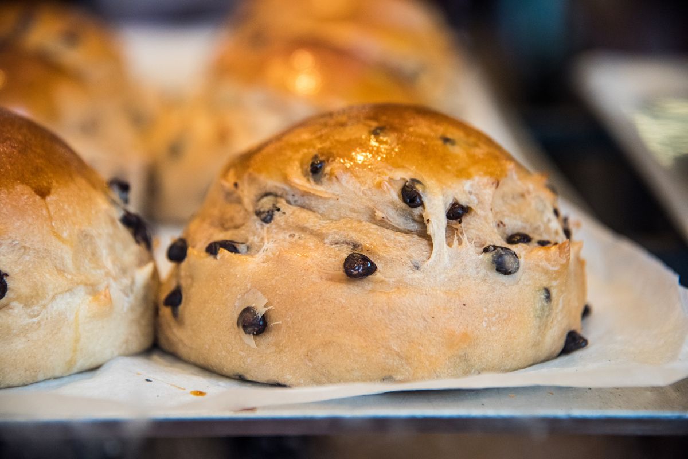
How much does the chocolate chip bread roll at column 374, row 256 measure along its longest side?
Approx. 10.0 centimetres
